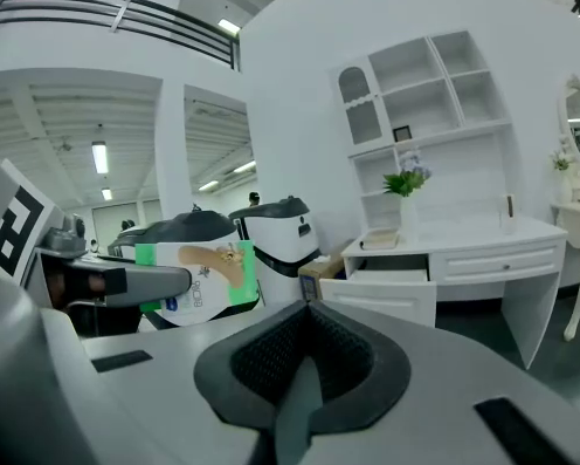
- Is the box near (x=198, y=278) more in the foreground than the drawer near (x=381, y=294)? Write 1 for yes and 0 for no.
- 1
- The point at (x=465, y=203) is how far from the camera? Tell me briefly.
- Approximately 807 mm.
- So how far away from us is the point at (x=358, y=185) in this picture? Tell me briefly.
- It's about 1023 mm away.
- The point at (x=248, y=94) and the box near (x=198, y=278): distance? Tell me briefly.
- Looks like 2264 mm.
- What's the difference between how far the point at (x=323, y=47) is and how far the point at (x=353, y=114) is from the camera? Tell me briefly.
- Around 145 mm, I think.
